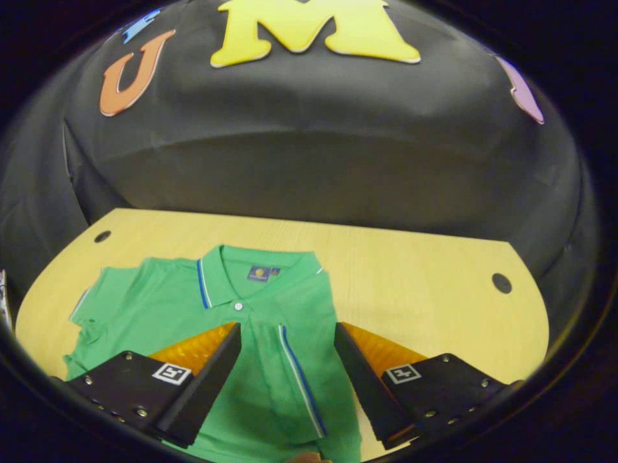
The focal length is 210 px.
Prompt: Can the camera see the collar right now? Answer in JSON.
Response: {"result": true}

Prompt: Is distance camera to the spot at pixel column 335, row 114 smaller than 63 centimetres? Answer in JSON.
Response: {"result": true}

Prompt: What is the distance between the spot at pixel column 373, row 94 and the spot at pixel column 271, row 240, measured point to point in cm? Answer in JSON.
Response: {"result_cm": 32.7}

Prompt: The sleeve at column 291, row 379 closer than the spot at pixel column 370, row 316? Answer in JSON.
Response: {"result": true}

